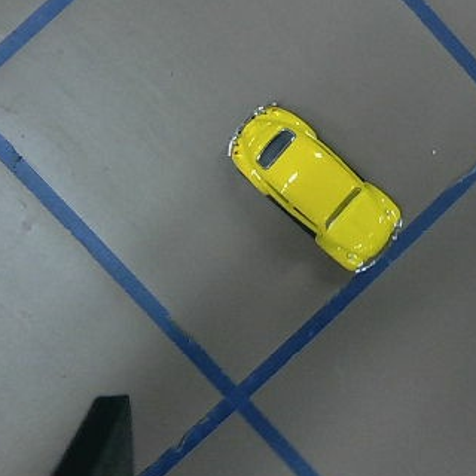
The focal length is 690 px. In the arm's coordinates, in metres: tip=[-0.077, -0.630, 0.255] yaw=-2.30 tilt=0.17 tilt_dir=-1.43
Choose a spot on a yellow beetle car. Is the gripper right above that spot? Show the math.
Yellow beetle car: at (353, 219)
Spot straight below the gripper: (259, 269)
Offset right in the picture: about 0.051 m
Offset up in the picture: about 0.030 m
Picture right, in the arm's axes = (cos(yaw), sin(yaw)) = (cos(-2.30), sin(-2.30)) = (-0.666, -0.746)
Picture up, in the arm's axes = (-sin(yaw), cos(yaw)) = (0.746, -0.666)
Move = offset right * picture right + offset up * picture up = 0.051 * (-0.666, -0.746) + 0.030 * (0.746, -0.666) = (-0.012, -0.058) m
New position = tip + move = (-0.077, -0.630) + (-0.012, -0.058) = (-0.089, -0.688) m
Distance to move = sqrt((-0.012)^2 + (-0.058)^2) = 0.059 m
Lined up (within 0.02 m)? 0.059 >= 0.02, so no
